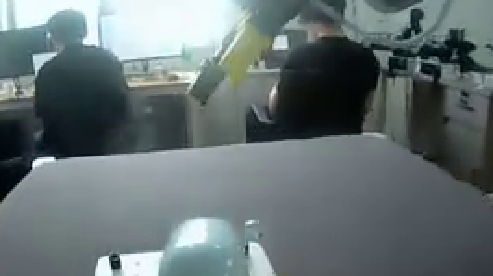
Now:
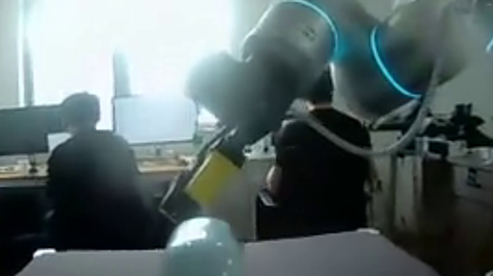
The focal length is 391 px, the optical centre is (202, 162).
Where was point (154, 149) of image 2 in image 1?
[142, 65]
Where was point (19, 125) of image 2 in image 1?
[3, 48]
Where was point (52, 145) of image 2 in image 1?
[38, 65]
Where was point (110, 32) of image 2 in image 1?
out of view
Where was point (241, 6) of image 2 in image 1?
out of view
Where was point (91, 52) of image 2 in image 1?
out of view
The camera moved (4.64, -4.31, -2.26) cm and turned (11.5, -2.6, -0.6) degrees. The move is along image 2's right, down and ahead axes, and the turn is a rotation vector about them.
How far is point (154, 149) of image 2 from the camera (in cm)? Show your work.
Same point in image 1: (142, 65)
Lens distortion: small
Corrected for the turn = (142, 65) rotated by (-11.5, 2.6, 0.6) degrees = (162, 145)
Disparity in x = 162 − 154 = 8 px, too small to triangulate
Estimated depth ≈ 267.0 cm
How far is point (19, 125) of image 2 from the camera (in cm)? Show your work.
Same point in image 1: (3, 48)
Lens distortion: too large to triangulate
Estimated depth ≈ 255.3 cm
